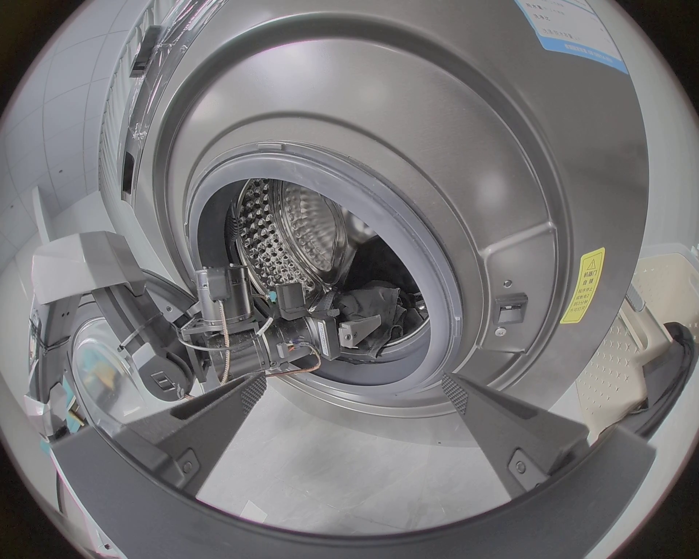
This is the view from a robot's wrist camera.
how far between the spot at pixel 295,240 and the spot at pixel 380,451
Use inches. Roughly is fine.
approx 23 in
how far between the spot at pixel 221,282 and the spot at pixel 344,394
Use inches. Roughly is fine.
approx 10 in
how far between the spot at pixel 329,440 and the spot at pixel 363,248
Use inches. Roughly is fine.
approx 20 in
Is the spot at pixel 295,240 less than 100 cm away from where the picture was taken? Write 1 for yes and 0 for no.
1
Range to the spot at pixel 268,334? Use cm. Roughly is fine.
18 cm or so.
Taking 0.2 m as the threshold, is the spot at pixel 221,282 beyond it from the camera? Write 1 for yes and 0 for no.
0
